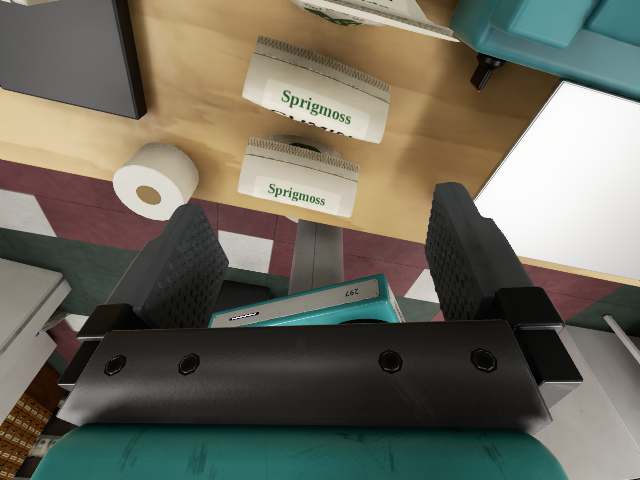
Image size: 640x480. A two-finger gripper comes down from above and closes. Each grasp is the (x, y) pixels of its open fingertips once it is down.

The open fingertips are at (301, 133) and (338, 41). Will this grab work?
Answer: Yes

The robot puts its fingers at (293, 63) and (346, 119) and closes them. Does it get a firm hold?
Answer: No

